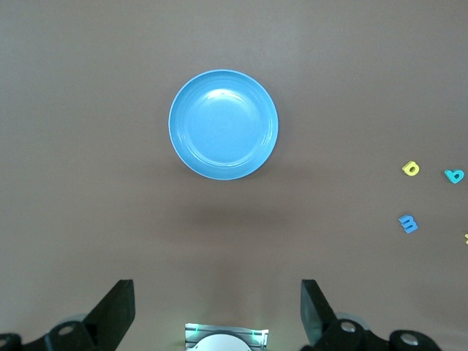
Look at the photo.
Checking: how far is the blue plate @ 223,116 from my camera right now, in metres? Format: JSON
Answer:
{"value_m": 0.523}
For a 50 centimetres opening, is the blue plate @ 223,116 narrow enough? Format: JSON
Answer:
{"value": true}
